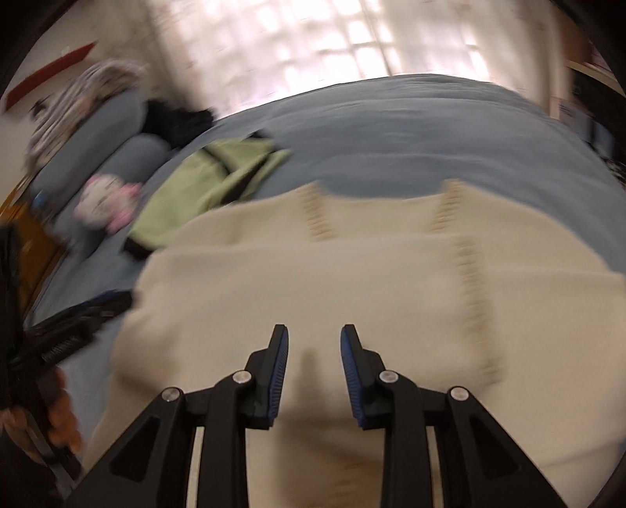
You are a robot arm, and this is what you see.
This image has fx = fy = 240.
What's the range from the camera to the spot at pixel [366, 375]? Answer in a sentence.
Seen from the camera, the spot at pixel [366, 375] lies at a depth of 8.2 centimetres.
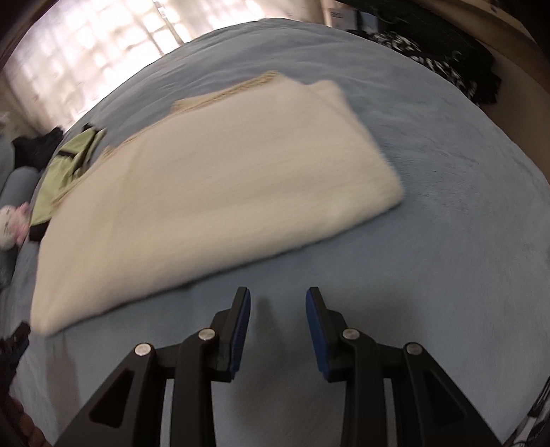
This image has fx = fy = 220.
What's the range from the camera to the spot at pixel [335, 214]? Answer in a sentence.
Seen from the camera, the spot at pixel [335, 214] lies at a depth of 15.7 centimetres.
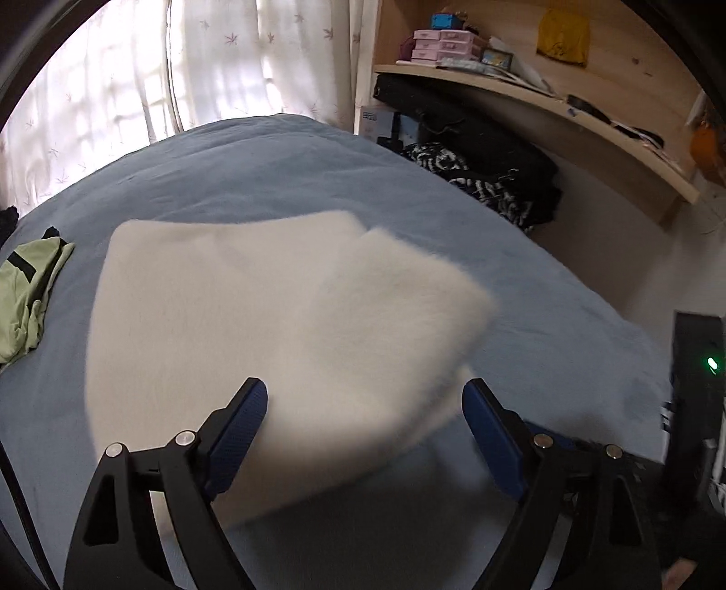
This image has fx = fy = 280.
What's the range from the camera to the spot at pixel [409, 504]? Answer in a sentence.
Seen from the camera, the spot at pixel [409, 504] lies at a depth of 15.1 centimetres.
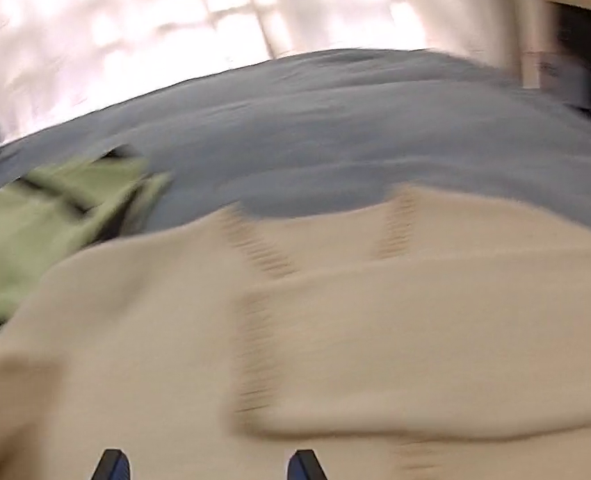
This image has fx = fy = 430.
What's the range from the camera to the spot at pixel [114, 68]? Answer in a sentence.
Seen from the camera, the spot at pixel [114, 68] lies at a depth of 113.4 centimetres.
